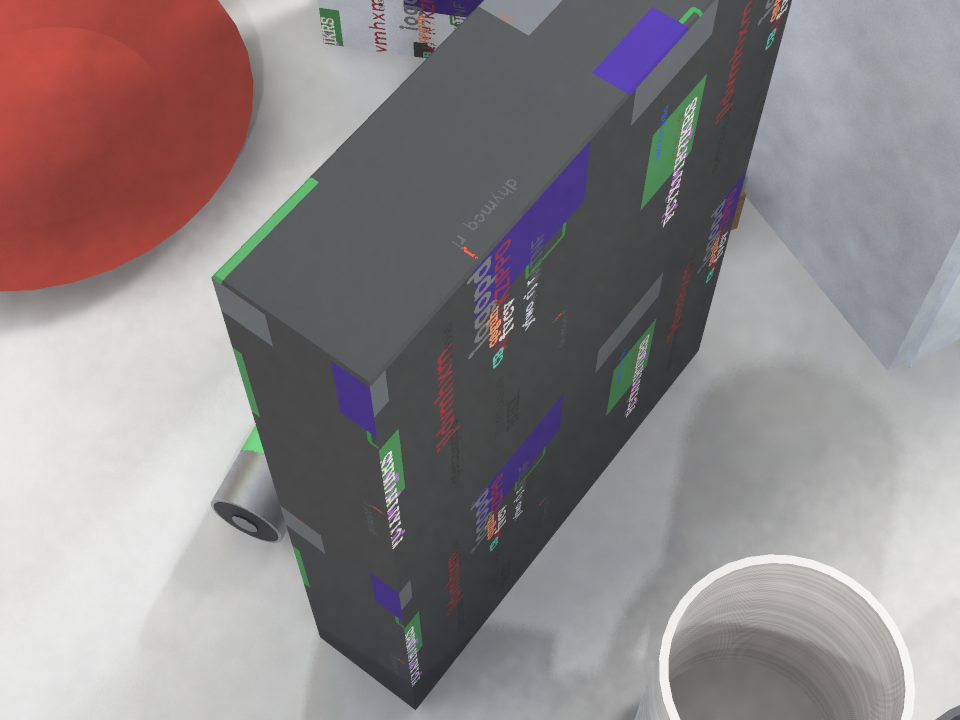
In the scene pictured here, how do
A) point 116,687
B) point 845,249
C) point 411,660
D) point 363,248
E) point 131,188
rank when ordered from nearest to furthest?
point 363,248
point 411,660
point 116,687
point 845,249
point 131,188

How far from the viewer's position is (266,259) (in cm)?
36.7

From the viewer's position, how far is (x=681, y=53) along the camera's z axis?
40.8 cm

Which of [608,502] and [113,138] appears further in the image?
[113,138]

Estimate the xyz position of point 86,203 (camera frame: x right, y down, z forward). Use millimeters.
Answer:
(-184, -73, 709)

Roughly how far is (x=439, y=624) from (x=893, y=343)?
0.24 metres

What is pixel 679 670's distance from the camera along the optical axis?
0.60 m

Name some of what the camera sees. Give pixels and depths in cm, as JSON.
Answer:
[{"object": "box", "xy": [490, 302], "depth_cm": 39.1}]

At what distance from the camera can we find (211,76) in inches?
28.84

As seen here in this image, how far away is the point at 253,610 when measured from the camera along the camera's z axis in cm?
62.0

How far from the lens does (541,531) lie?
60.9 cm

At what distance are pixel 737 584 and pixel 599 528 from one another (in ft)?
0.40

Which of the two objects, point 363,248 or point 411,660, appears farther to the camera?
point 411,660

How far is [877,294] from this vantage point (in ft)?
2.13

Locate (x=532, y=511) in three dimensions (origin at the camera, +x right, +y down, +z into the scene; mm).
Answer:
(20, 57, 574)

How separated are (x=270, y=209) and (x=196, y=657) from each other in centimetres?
21.7

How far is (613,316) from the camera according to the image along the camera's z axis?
0.51 m
